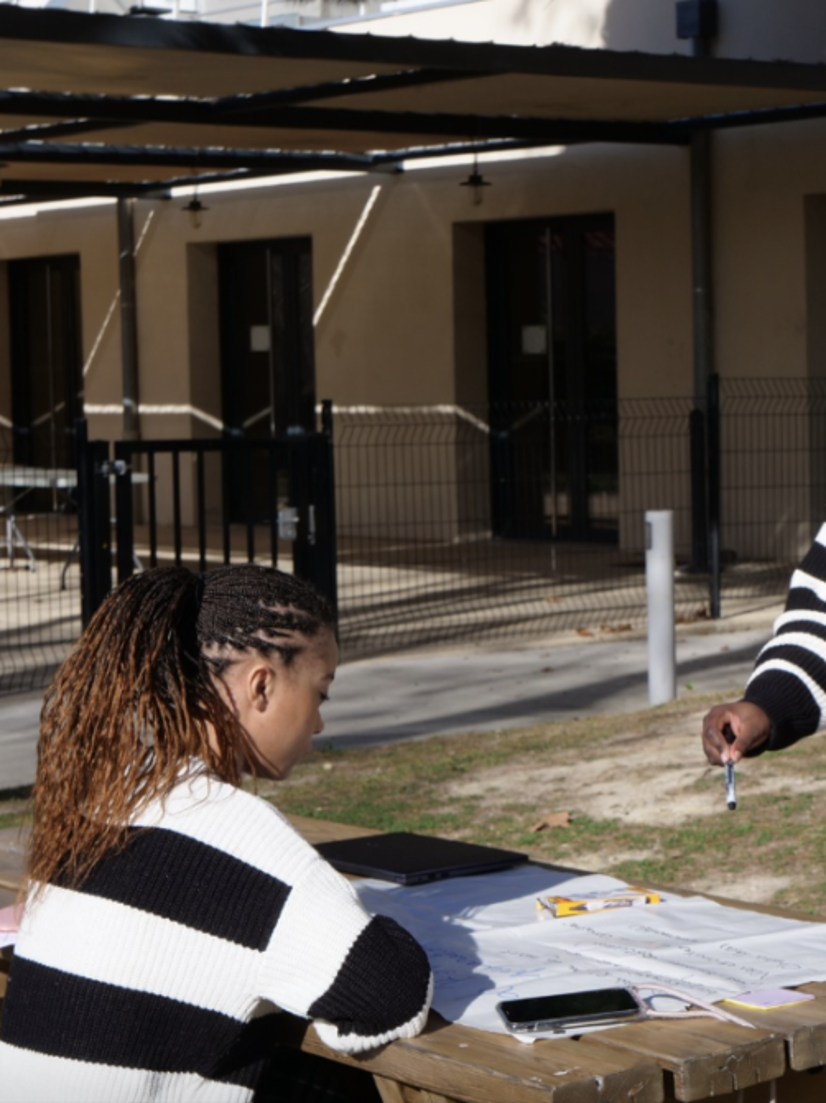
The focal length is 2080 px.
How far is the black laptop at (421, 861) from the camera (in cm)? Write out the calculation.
Endpoints: (314, 846), (528, 859)
True span ≈ 38.0 cm
Span in pixels = √((528 − 314)² + (859 − 846)²) = 214 px
Distance = focal length × true span / span in pixels = 2080 × 38.0 / 214 = 369.3 cm
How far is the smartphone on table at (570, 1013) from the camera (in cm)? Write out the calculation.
Endpoints: (501, 1019), (639, 1002)
True span ≈ 17.8 cm
Span in pixels = √((639 − 501)² + (1019 − 1002)²) = 139 px
Distance = focal length × true span / span in pixels = 2080 × 17.8 / 139 = 266.4 cm
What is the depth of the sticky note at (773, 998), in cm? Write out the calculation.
Endpoints: (722, 1001), (813, 997)
True span ≈ 12.1 cm
Span in pixels = √((813 − 722)² + (1001 − 997)²) = 91 px
Distance = focal length × true span / span in pixels = 2080 × 12.1 / 91 = 276.6 cm
